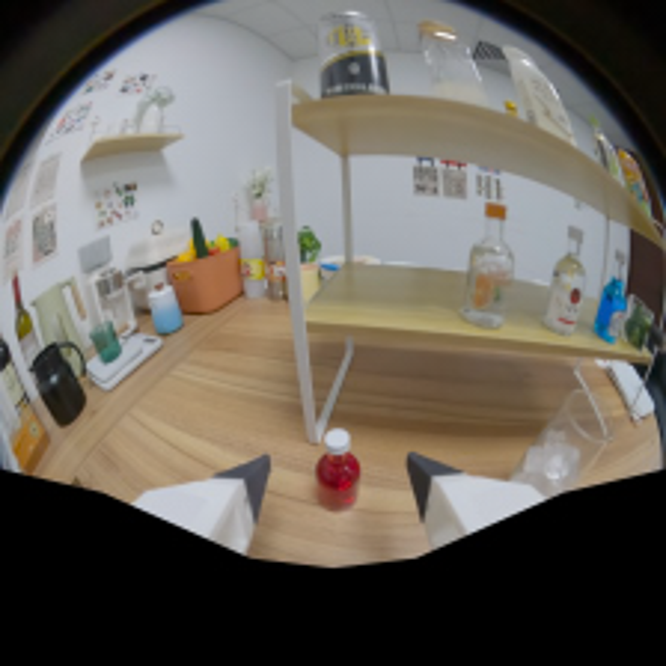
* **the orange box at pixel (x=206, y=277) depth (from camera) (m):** 0.580
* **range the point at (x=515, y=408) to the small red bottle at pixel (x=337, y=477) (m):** 0.284
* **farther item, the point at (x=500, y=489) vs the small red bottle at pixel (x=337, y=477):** small red bottle at pixel (x=337, y=477)
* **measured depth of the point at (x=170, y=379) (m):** 0.390
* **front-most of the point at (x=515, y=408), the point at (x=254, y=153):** point at (x=515, y=408)
